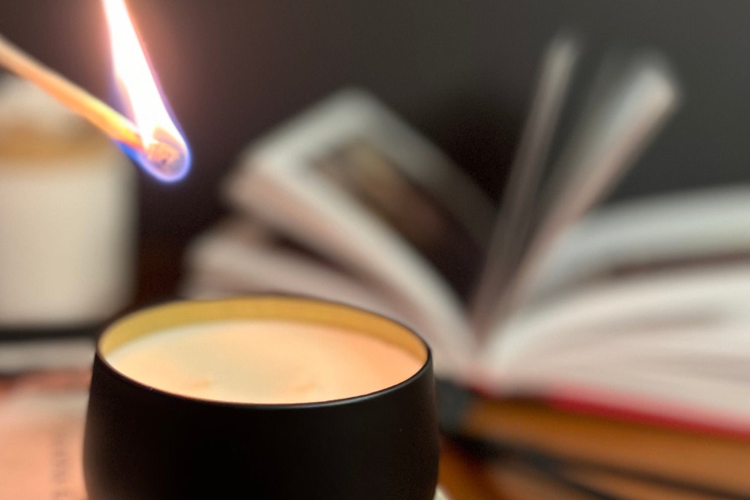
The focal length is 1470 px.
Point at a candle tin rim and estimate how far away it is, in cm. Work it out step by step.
Pixel: (264, 298)
Endpoints: (96, 346), (432, 354)
Size in the image = √((432 - 96)² + (354 - 346)²) = 336 px
Actual size ≈ 8.1 cm
Distance = focal length × actual size / size in the image = 1470 × 8.1 / 336 = 35.4 cm
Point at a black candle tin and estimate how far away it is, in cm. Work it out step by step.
Pixel: (260, 464)
Endpoints: (84, 458), (437, 473)
Size in the image = √((437 - 84)² + (473 - 458)²) = 353 px
Actual size ≈ 7.3 cm
Distance = focal length × actual size / size in the image = 1470 × 7.3 / 353 = 30.4 cm
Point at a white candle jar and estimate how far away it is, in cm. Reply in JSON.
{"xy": [29, 219], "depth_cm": 49.9}
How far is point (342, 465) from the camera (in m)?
0.302
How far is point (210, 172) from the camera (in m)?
0.608
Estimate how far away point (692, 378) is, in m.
0.470
